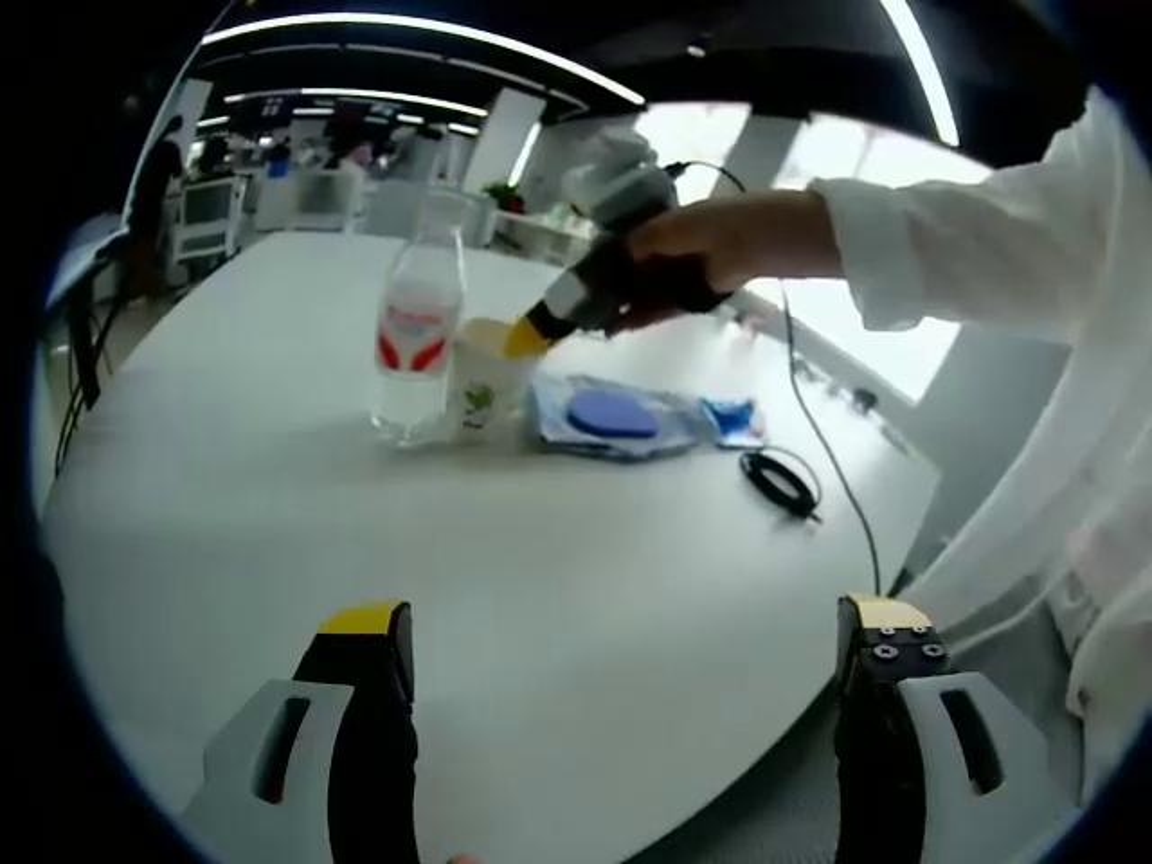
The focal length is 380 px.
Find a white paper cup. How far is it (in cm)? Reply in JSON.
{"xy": [486, 382], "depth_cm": 26.1}
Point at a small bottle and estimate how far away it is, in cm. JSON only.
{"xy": [422, 305], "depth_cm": 19.7}
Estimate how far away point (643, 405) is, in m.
0.44
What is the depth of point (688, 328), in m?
1.04
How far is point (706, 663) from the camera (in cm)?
20.3
